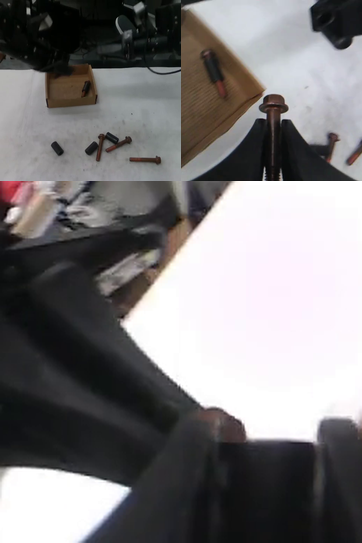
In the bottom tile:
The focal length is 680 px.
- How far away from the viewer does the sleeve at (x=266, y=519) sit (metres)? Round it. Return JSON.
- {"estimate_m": 0.11}
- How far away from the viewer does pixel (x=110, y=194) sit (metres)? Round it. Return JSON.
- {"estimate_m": 3.60}
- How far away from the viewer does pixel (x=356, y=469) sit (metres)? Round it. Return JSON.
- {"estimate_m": 0.10}
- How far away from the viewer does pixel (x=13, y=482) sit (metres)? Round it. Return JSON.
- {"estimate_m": 0.83}
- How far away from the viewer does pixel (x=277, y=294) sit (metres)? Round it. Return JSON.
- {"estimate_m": 0.54}
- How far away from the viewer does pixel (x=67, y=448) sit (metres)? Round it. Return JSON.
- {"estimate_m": 0.22}
